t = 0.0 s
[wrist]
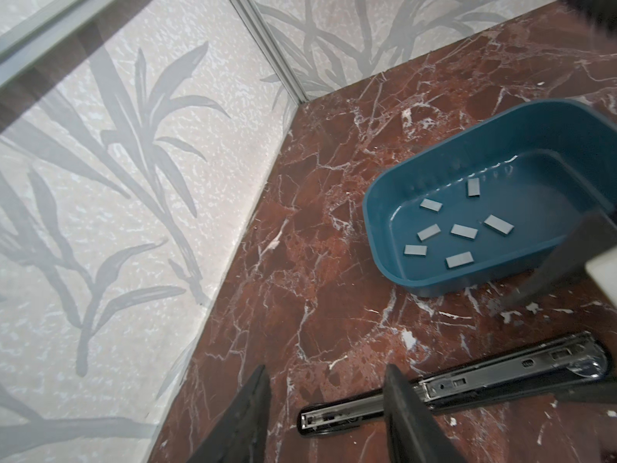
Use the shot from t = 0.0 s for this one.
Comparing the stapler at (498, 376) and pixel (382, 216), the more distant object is pixel (382, 216).
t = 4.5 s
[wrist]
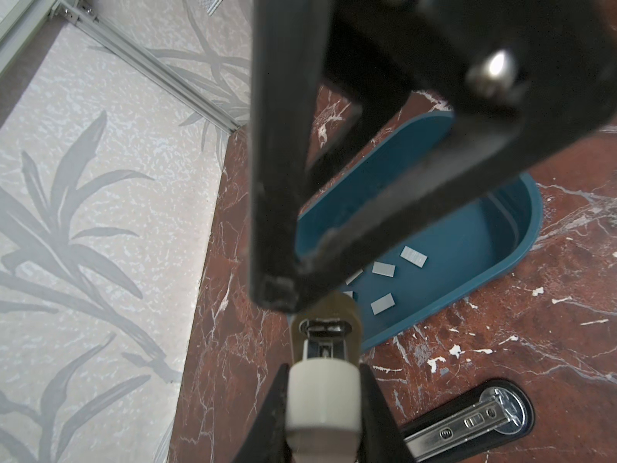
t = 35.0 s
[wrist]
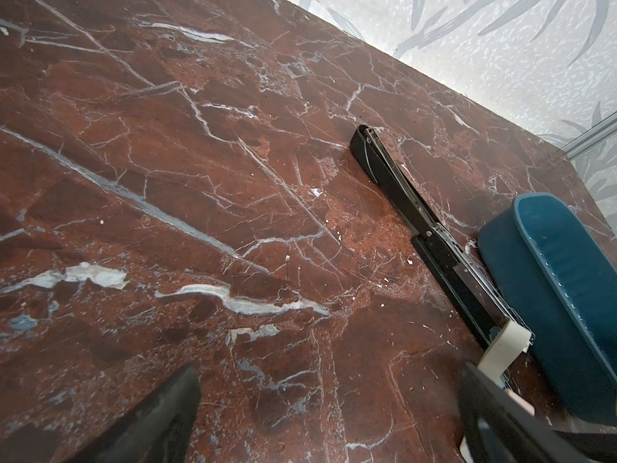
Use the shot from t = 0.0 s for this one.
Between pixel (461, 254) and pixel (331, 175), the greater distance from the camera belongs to pixel (331, 175).
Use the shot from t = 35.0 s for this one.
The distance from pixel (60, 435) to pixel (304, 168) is 0.245 m.
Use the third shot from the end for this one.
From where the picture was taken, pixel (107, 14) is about 0.442 m away.
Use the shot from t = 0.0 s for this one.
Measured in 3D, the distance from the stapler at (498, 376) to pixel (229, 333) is 0.381 m.
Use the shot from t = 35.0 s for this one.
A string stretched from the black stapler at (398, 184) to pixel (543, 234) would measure 0.264 m.
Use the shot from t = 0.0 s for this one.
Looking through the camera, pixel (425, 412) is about 0.067 m away.
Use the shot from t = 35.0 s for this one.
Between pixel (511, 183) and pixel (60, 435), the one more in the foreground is pixel (60, 435).
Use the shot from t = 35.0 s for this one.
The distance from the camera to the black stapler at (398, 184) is 0.287 m.
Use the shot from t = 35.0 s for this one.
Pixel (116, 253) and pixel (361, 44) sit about 0.493 m from each other.
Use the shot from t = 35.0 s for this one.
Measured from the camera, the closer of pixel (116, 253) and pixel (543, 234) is pixel (116, 253).
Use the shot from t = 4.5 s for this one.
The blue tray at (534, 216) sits 0.164 m from the camera.
